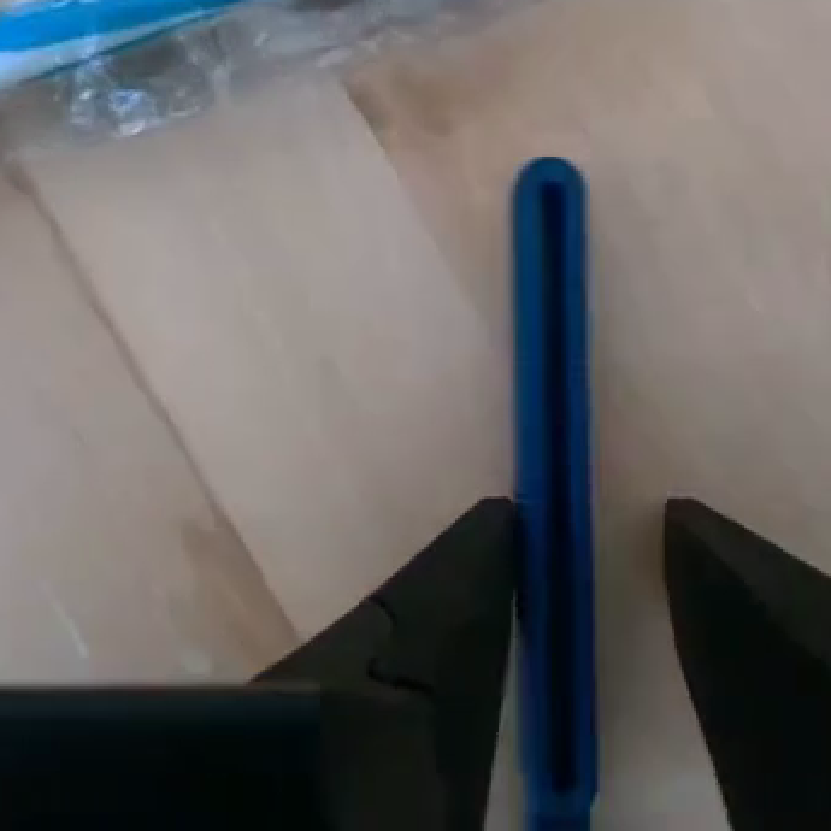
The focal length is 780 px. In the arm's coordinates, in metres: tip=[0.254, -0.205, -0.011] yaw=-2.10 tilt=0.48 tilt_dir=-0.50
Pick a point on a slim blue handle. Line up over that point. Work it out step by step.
Slim blue handle: pixel (550, 446)
Where the gripper would land: (591, 541)
Gap right in the image ≈ -0.006 m
Gap up in the image ≈ 0.012 m
Image right, in the arm's axes = (cos(yaw), sin(yaw)) = (cos(-2.10), sin(-2.10)) = (-0.505, -0.863)
Image up, in the arm's axes = (-sin(yaw), cos(yaw)) = (0.863, -0.505)
Move = gap right · image right + gap up · image up = -0.006 · (-0.505, -0.863) + 0.012 · (0.863, -0.505) = (0.013, -0.001) m
New position = tip + move = (0.254, -0.205) + (0.013, -0.001) = (0.267, -0.206) m
Length of the move = √(0.013² + (-0.001)²) = 0.013 m
Already lined up (within 0.02 m)? 0.013 < 0.02, so yes
